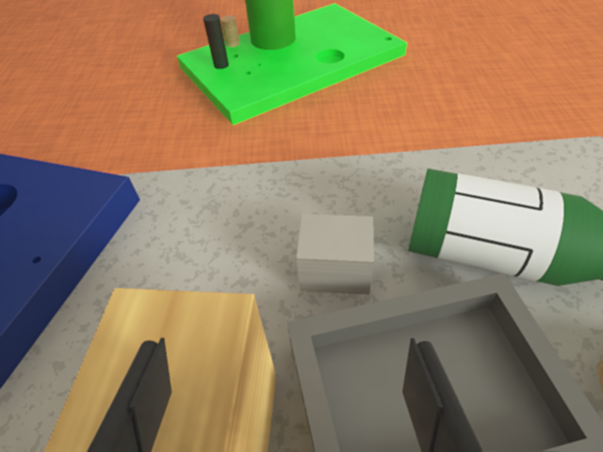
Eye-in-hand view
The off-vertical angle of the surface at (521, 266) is 2 deg.
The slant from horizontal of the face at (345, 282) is 90 deg.
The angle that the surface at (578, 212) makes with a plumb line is 84 deg.
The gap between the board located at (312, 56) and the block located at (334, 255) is 13 cm.
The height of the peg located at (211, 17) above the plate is 4 cm.
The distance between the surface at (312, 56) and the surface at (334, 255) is 23 cm.
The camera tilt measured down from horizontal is 50 deg.
